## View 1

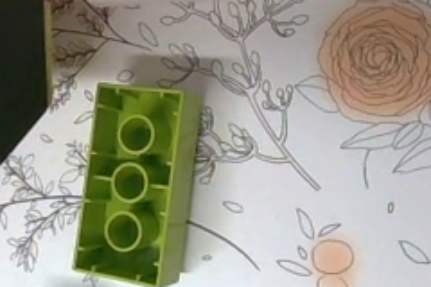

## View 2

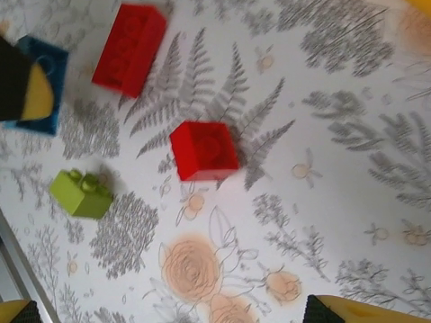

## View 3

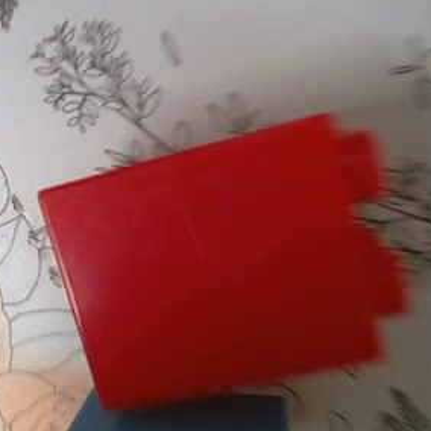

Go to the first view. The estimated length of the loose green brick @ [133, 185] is 64 mm.
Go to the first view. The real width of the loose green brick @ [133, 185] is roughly 36 mm.
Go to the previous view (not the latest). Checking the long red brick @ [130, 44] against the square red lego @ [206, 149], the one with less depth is the square red lego.
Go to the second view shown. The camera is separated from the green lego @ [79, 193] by 239 mm.
